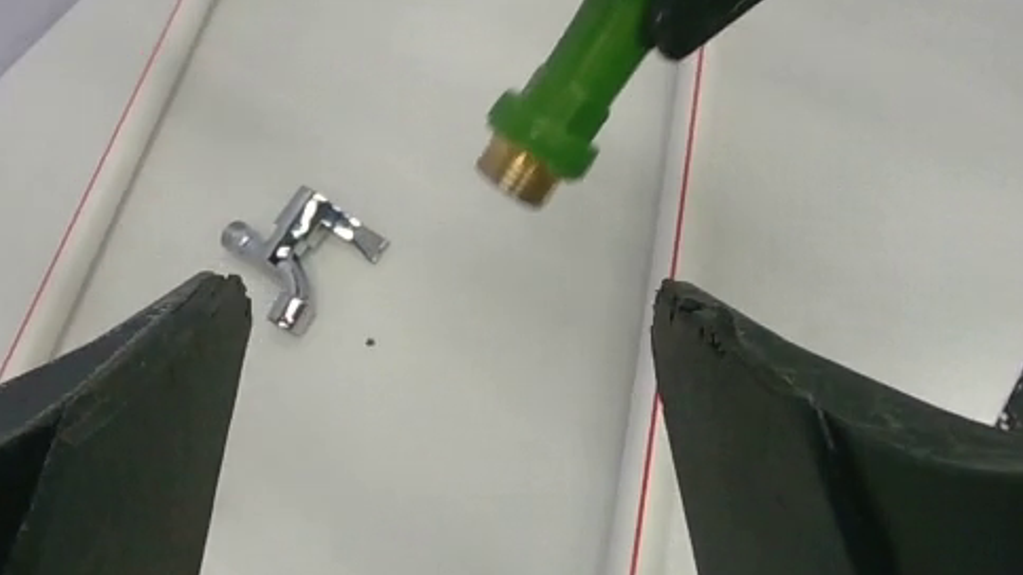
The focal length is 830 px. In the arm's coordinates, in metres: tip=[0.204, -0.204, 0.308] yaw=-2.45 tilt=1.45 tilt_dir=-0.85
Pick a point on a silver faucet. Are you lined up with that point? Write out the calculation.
Silver faucet: at (311, 216)
Where the gripper would land if it went straight down: (607, 553)
Gap right in the image ≈ -0.155 m
Gap up in the image ≈ 0.191 m
Image right, in the arm's axes = (cos(yaw), sin(yaw)) = (cos(-2.45), sin(-2.45)) = (-0.770, -0.638)
Image up, in the arm's axes = (-sin(yaw), cos(yaw)) = (0.638, -0.770)
Move = gap right * image right + gap up * image up = -0.155 * (-0.770, -0.638) + 0.191 * (0.638, -0.770) = (0.241, -0.048) m
Target = tip + move = (0.204, -0.204) + (0.241, -0.048) = (0.445, -0.252) m
Length of the move = sqrt(0.241^2 + (-0.048)^2) = 0.246 m
Lined up (within 0.02 m)? 0.246 >= 0.02, so no
